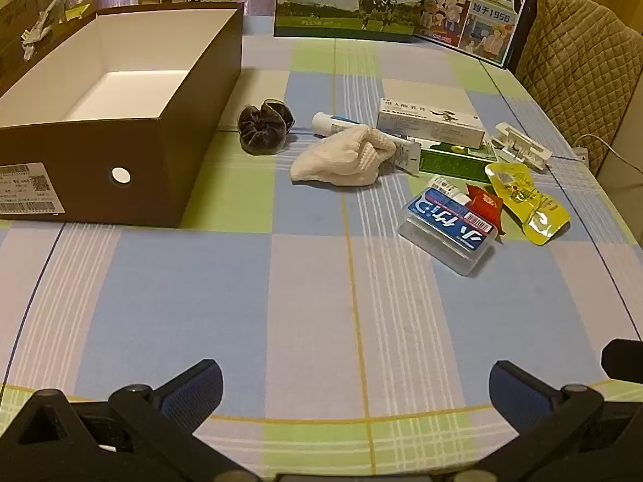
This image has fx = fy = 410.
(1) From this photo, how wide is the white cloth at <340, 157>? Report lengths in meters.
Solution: Around 0.055 m.
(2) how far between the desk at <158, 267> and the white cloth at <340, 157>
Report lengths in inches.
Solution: Around 7.5 in.
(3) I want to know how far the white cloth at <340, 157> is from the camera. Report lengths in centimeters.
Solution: Around 37.3 cm.
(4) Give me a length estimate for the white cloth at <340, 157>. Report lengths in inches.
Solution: Around 4.0 in.
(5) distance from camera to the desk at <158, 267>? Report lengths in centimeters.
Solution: Around 31.0 cm.
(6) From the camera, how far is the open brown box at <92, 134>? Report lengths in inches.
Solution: Around 10.0 in.
